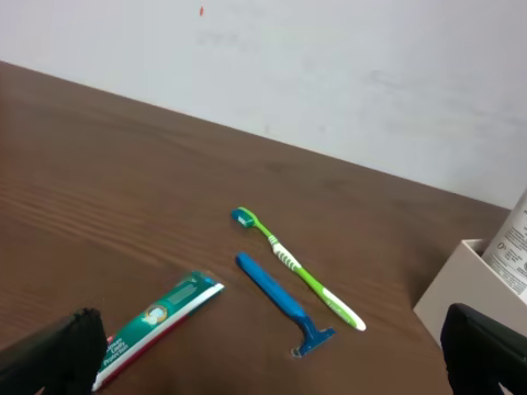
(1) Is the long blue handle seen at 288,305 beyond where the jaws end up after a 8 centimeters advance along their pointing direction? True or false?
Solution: true
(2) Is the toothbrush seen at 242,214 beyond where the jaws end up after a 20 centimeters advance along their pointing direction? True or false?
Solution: true
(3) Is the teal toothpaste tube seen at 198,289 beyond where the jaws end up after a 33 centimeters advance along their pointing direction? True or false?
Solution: false
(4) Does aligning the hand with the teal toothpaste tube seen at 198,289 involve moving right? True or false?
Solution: false
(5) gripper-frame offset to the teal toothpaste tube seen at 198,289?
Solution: left by 5.5 centimeters, down by 12.5 centimeters, forward by 16.1 centimeters
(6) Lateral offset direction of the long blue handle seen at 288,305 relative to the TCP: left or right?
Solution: right
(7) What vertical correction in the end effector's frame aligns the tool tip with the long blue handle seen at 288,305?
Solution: down by 14.0 centimeters
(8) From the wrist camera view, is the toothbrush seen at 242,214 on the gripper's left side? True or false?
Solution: true
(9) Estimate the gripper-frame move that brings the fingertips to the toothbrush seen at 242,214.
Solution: left by 2.6 centimeters, down by 12.0 centimeters, forward by 28.1 centimeters
